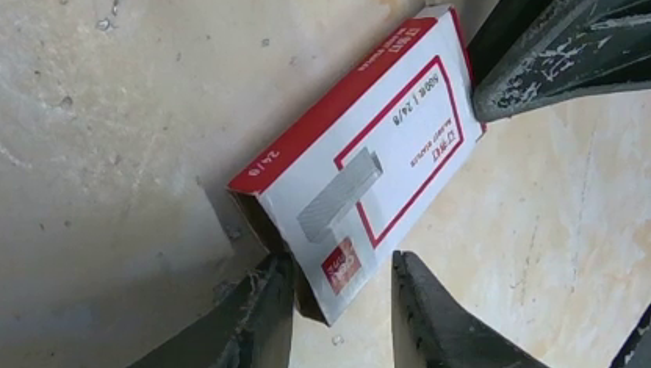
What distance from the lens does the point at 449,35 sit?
170 millimetres

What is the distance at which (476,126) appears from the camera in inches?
7.20

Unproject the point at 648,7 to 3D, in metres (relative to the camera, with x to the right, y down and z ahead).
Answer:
(0.078, -0.043, 0.162)

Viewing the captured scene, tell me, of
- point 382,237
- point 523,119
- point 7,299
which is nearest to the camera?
point 7,299

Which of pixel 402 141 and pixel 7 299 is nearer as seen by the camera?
pixel 7 299

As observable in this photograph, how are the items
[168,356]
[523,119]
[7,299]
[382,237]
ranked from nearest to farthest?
[168,356] < [7,299] < [382,237] < [523,119]

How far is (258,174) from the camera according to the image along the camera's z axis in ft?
0.457

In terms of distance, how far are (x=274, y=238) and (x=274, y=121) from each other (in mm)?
25

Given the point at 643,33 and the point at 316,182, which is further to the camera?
the point at 643,33

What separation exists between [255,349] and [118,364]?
0.045m

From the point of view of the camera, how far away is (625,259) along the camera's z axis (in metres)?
0.302

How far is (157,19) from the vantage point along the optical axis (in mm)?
124

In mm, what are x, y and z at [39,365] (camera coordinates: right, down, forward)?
(-50, 32, 118)

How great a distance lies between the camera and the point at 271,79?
0.144 m

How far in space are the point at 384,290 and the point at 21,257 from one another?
0.320 feet

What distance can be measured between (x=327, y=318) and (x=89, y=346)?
0.051 meters

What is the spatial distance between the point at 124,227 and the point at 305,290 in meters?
0.042

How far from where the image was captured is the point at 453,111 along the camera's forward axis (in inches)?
6.82

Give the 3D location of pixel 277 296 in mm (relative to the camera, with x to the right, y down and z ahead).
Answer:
(-9, 21, 127)

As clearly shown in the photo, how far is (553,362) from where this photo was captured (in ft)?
0.867

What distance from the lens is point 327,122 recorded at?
0.146 meters

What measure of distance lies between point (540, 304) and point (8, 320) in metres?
0.191

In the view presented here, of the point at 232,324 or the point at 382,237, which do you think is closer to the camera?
the point at 232,324
